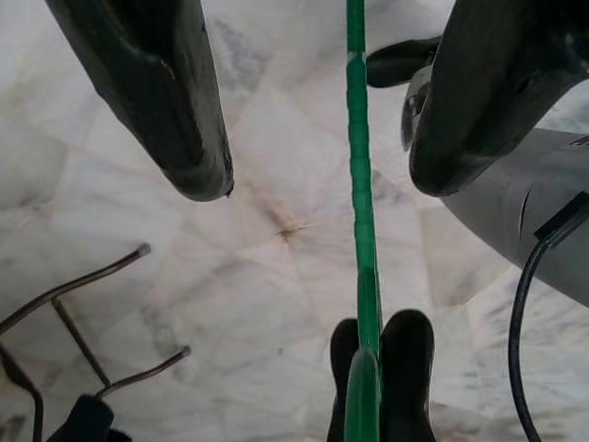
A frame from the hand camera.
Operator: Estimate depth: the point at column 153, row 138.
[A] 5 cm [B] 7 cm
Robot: B
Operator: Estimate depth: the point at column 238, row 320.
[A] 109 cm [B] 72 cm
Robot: A
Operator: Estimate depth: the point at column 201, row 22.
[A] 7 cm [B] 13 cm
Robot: A
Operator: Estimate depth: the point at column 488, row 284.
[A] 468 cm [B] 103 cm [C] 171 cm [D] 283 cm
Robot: B
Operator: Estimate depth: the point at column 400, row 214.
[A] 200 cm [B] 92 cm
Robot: B
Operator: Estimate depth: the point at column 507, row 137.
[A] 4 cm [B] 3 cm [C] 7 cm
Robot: C
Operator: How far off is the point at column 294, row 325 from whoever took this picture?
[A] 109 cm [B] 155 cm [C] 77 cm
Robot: A
